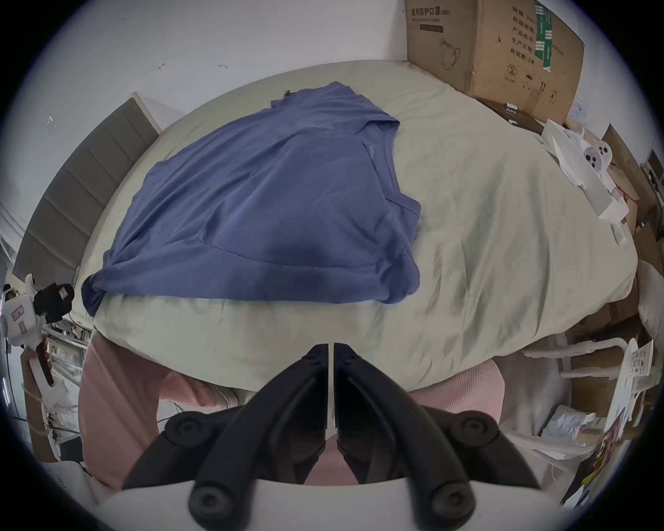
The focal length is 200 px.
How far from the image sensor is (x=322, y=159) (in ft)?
0.712

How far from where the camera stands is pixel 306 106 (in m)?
0.347

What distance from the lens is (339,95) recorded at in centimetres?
35.3

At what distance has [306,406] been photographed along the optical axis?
6.7 centimetres

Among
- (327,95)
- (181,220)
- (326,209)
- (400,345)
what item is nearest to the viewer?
(400,345)

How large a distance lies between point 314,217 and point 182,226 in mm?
213

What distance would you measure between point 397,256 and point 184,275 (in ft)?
0.746

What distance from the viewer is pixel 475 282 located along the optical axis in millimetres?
151

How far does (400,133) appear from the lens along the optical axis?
258mm

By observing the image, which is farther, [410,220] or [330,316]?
[410,220]

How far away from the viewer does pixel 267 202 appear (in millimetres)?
202

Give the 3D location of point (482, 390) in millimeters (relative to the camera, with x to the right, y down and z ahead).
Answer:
(130, 107, 117)

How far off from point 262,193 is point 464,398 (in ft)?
0.922

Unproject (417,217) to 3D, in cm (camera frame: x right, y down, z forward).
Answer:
(8.6, -4.8, 18.5)

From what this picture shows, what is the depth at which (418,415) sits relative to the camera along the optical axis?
0.162ft

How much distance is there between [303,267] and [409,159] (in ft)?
0.648

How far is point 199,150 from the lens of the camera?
14.09 inches

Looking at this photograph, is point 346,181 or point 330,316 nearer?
point 330,316

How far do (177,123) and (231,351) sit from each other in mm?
1200

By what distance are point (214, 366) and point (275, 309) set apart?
0.284 ft

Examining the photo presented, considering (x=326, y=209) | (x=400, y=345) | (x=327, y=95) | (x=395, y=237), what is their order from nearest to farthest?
(x=400, y=345)
(x=395, y=237)
(x=326, y=209)
(x=327, y=95)

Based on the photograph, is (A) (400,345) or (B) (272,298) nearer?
(A) (400,345)

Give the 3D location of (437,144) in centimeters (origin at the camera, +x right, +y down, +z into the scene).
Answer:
(15.8, -18.1, 23.8)
